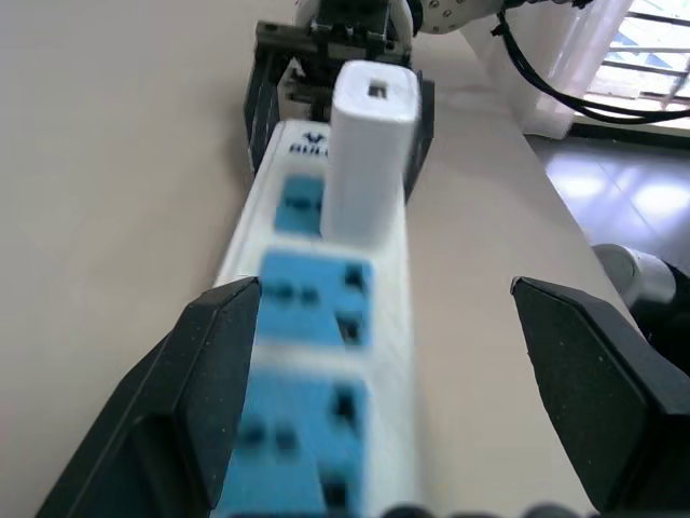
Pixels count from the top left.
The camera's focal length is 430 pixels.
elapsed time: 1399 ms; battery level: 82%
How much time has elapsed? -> The elapsed time is 1399 ms.
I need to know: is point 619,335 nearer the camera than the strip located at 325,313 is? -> Yes
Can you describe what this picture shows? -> A white power strip with blue socket panels lies on a pale surface with a white plug-in adapter at its far end, where another black gripper is, while two dark gripper fingers frame the view from the near side.
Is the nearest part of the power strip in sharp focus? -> No, it's blurry
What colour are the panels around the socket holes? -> Light blue
